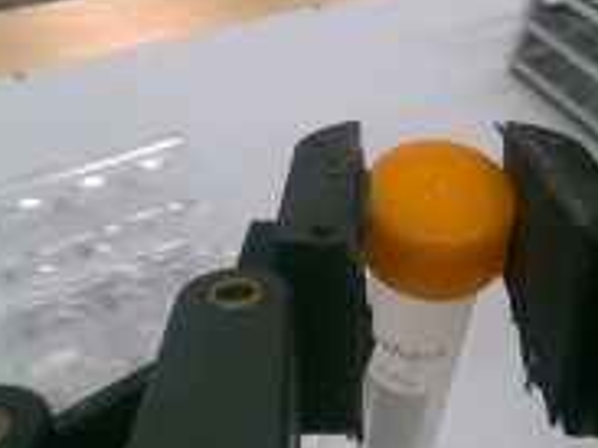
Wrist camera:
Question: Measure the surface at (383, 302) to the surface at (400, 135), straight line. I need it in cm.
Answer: The surface at (400, 135) lies at a distance from the surface at (383, 302) of about 30.6 centimetres.

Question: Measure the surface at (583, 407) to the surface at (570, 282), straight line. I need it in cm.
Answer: The surface at (570, 282) lies at a distance from the surface at (583, 407) of about 1.6 centimetres.

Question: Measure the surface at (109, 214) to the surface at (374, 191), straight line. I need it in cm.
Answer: The surface at (374, 191) lies at a distance from the surface at (109, 214) of about 17.6 centimetres.

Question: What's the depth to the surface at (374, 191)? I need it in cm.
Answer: The distance from the camera to the surface at (374, 191) is 10.2 centimetres.

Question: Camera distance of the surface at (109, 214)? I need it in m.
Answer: From the viewpoint of this photo, the surface at (109, 214) is 0.259 metres away.

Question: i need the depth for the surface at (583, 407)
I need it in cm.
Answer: The range from the camera to the surface at (583, 407) is 8.3 centimetres.

